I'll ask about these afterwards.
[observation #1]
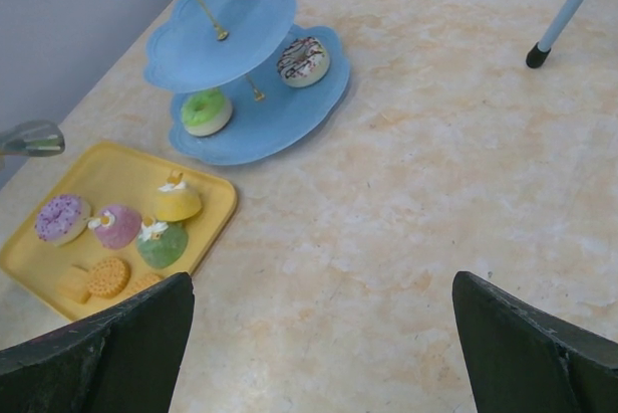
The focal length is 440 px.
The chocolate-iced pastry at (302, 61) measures 6.7 cm across.
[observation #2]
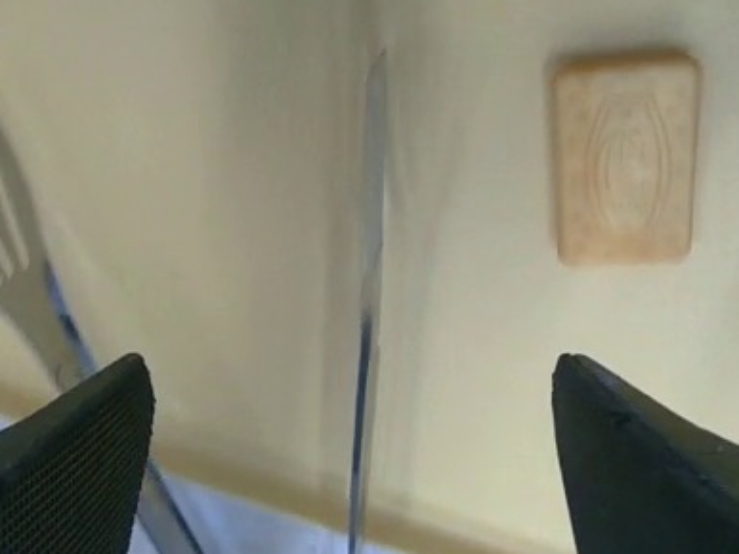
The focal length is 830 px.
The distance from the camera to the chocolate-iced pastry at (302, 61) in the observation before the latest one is 54.5 cm.
